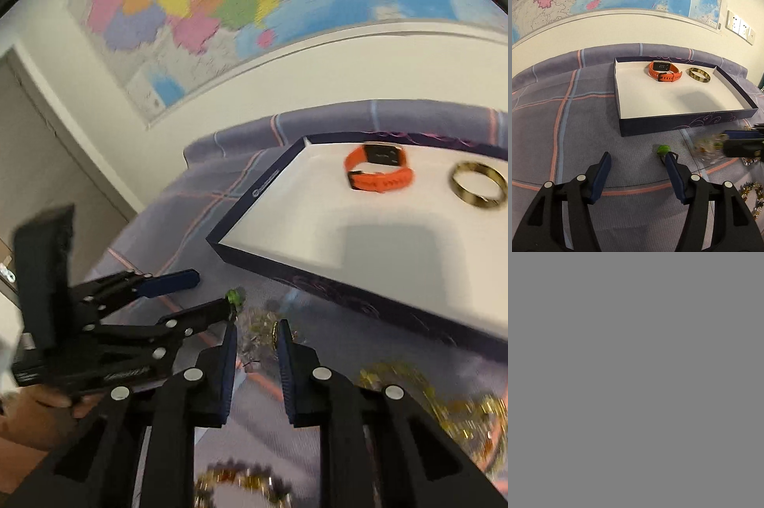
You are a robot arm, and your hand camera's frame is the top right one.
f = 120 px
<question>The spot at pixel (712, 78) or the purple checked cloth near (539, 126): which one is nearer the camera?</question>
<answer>The purple checked cloth near (539, 126)</answer>
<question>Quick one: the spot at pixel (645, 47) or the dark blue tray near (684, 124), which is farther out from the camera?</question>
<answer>The spot at pixel (645, 47)</answer>
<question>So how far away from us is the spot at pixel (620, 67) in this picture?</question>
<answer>About 24.4 centimetres</answer>
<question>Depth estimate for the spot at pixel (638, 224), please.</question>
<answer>About 8.3 centimetres</answer>
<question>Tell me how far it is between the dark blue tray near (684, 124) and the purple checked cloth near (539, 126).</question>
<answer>About 21.5 centimetres</answer>
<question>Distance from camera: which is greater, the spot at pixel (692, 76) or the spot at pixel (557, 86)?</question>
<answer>The spot at pixel (692, 76)</answer>
